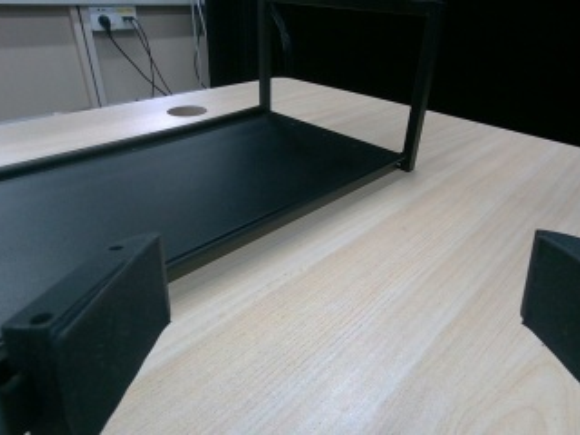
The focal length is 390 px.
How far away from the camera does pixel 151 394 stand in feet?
0.501

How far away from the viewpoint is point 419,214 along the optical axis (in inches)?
10.73

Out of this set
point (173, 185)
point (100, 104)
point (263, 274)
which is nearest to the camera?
point (263, 274)

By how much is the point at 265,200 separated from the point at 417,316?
13.2cm

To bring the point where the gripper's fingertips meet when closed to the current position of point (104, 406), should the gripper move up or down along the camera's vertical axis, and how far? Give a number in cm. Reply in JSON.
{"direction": "down", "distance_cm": 2.5}

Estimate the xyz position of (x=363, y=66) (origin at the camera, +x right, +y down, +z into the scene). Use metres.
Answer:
(0.202, -0.414, 1.065)

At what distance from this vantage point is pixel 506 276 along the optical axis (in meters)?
0.214

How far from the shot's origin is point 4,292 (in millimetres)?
192

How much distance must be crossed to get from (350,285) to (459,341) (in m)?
0.059

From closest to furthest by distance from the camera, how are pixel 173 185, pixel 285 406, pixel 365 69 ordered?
pixel 285 406 → pixel 173 185 → pixel 365 69

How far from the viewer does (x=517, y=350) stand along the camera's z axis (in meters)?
0.169

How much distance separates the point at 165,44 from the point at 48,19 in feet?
1.434

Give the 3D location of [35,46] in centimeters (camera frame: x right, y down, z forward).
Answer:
(-86.2, -58.2, 138.3)

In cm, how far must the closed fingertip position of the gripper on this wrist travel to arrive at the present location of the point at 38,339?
7.6

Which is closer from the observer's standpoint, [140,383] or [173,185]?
[140,383]

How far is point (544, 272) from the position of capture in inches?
3.37

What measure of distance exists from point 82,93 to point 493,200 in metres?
1.628

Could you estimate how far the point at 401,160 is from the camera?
1.096 feet

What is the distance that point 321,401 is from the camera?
149 mm

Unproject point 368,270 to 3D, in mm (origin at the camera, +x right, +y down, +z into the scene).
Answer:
(44, 30, 217)

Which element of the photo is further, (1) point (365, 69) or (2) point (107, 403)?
(1) point (365, 69)

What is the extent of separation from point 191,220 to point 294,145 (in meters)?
0.146

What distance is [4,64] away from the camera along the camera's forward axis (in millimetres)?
1347

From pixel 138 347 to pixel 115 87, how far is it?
176.3 cm

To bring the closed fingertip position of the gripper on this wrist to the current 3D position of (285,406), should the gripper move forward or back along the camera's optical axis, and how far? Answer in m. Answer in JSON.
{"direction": "forward", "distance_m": 0.034}

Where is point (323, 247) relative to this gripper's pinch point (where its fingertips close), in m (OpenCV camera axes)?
(0.004, 0.010, 0.124)

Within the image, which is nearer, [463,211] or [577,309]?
[577,309]
